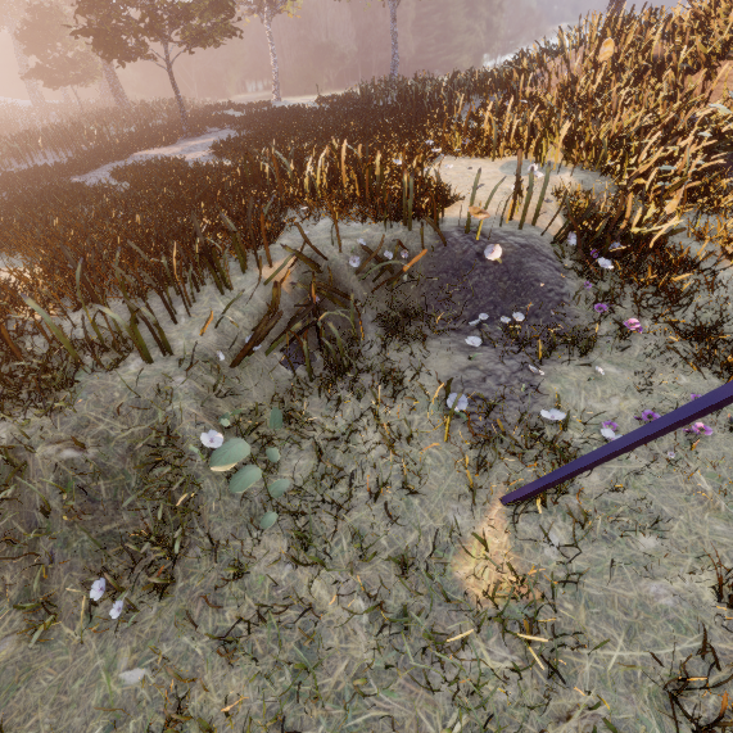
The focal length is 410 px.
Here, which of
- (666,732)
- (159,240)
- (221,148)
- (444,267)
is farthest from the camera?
(221,148)

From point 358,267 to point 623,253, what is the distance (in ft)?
15.3

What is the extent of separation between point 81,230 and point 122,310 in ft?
14.6

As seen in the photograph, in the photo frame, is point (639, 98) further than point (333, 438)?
Yes

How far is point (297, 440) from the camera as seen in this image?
5.33 m

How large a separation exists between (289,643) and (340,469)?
5.83 ft

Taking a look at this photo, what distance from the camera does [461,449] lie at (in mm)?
4679

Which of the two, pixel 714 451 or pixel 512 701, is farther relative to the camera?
pixel 714 451

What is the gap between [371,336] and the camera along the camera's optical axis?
6931 millimetres

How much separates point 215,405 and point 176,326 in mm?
1626

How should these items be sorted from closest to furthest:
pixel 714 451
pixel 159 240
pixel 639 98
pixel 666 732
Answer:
pixel 666 732 → pixel 714 451 → pixel 159 240 → pixel 639 98

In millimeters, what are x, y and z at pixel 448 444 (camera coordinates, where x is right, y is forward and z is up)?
(990, 5036, -950)

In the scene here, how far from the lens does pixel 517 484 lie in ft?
14.7

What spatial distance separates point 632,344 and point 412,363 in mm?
3222

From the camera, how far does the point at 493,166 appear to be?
10.6 metres

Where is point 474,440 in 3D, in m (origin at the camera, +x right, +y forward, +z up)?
(1.30, 5.05, -0.90)

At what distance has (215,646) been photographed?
3570 mm

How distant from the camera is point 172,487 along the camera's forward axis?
4422 mm

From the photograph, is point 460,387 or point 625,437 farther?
point 460,387

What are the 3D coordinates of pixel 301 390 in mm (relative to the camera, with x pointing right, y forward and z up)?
(-992, 6150, -366)

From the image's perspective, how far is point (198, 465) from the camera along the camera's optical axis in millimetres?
4317

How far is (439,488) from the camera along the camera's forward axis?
458cm

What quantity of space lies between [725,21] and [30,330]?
1977 centimetres
